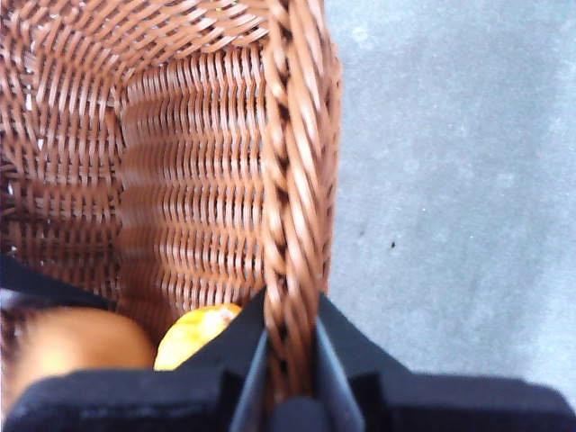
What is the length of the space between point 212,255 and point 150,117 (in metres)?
0.094

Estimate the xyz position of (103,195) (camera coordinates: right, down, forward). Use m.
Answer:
(-0.116, -0.011, 0.247)

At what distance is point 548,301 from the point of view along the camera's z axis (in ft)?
0.821

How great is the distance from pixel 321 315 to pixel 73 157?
0.658ft

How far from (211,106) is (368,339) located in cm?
15.2

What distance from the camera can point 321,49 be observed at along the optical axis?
10.3 centimetres

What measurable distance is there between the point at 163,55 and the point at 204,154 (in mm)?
62

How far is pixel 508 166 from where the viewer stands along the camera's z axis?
0.273 metres

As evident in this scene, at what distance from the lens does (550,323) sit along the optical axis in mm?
248

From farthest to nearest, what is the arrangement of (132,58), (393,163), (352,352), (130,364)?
(393,163), (132,58), (130,364), (352,352)

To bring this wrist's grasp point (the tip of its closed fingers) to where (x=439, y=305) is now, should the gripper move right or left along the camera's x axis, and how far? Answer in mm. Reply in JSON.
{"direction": "right", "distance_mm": 97}

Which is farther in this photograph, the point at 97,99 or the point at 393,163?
the point at 393,163

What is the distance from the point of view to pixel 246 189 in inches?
7.49

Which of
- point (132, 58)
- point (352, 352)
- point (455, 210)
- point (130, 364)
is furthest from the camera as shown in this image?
point (455, 210)

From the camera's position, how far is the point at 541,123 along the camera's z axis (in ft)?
0.889

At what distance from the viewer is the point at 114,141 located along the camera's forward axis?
249 mm

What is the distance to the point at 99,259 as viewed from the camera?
0.246 m

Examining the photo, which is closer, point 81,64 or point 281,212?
point 281,212

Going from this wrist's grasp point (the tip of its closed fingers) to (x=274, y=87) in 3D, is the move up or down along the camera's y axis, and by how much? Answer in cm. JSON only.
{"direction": "up", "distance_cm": 5.8}

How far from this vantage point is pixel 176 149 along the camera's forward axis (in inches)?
8.64

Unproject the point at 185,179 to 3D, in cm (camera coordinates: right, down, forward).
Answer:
(-5.8, -1.9, 21.4)

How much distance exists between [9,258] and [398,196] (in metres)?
0.240

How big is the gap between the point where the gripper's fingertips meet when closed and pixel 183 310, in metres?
0.097

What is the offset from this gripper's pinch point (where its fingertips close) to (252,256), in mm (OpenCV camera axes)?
(-19, -7, 52)

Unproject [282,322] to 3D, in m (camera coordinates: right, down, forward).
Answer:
(-0.003, 0.027, 0.100)

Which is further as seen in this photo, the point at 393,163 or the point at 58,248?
the point at 393,163

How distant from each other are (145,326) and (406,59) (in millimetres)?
263
